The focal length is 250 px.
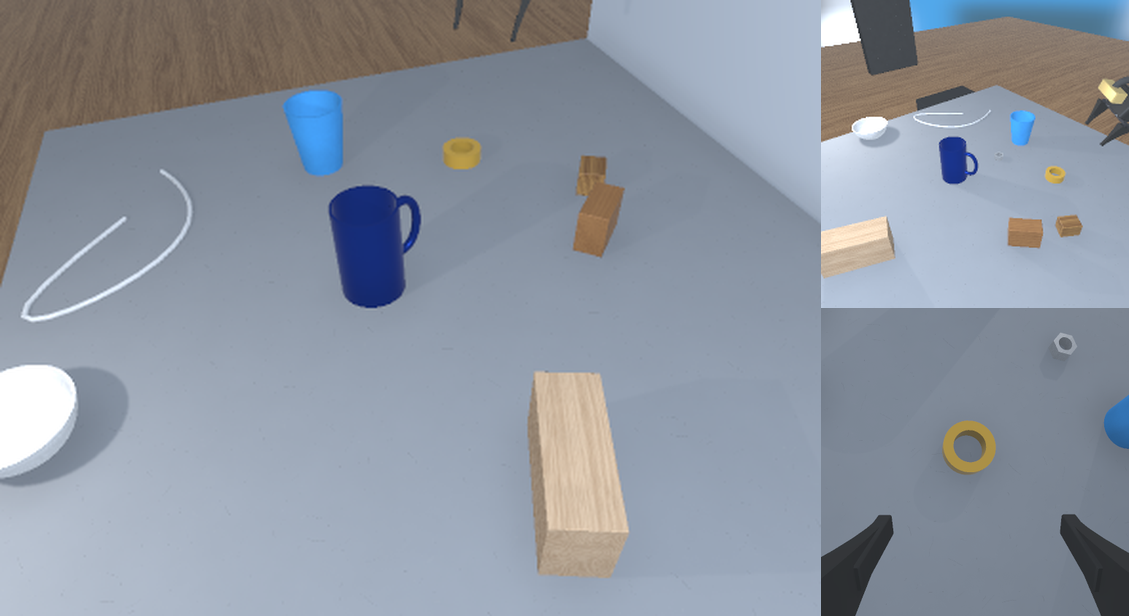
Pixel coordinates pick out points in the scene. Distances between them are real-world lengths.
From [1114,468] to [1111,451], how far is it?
0.020 meters

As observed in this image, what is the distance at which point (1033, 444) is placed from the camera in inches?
10.80

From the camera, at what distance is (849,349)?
25.4 centimetres

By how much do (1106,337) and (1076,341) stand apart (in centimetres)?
4.5

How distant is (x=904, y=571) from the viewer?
22.7cm

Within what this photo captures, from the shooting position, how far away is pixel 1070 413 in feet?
0.951

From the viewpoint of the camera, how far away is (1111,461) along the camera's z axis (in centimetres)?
28.9

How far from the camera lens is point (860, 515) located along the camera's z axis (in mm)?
229

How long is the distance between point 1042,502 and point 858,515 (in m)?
0.183

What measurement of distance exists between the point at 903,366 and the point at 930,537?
17.7 cm

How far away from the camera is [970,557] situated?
0.241 meters

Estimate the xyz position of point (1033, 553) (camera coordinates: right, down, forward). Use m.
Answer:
(0.059, 0.092, 0.253)

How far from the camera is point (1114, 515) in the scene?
0.910ft

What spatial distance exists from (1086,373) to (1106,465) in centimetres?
11.3

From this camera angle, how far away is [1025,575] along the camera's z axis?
0.247 metres

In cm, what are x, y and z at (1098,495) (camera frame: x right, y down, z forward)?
(13.4, 3.6, 27.8)

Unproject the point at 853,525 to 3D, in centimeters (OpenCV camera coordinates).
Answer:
(-11.1, 5.8, 22.6)
